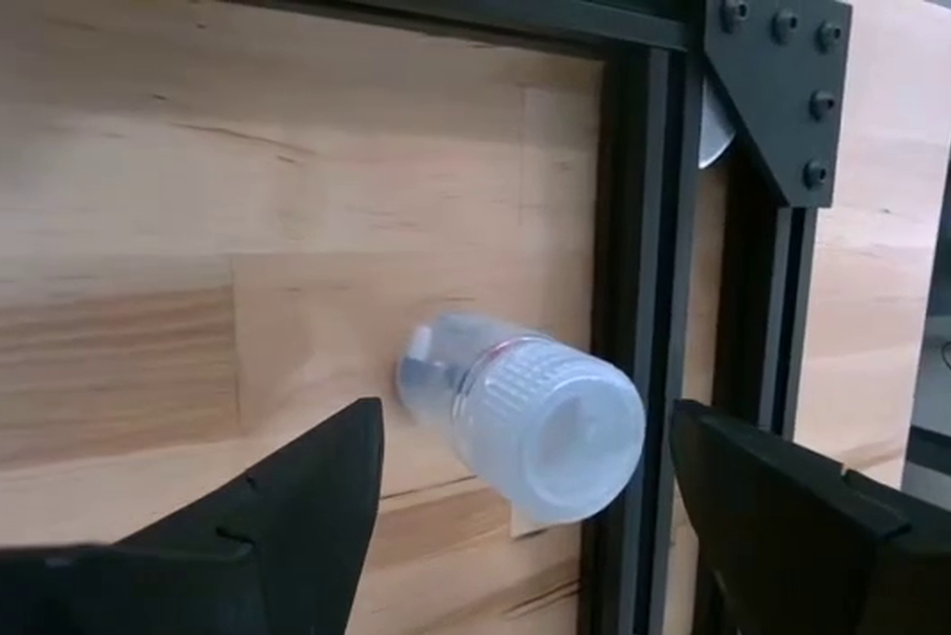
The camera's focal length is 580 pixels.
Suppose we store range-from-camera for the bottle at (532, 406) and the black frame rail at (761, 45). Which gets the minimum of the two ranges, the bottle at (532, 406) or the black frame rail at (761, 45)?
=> The bottle
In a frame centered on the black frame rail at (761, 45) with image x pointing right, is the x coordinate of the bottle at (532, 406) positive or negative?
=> Negative
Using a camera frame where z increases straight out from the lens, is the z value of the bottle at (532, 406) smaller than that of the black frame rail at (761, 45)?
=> Yes
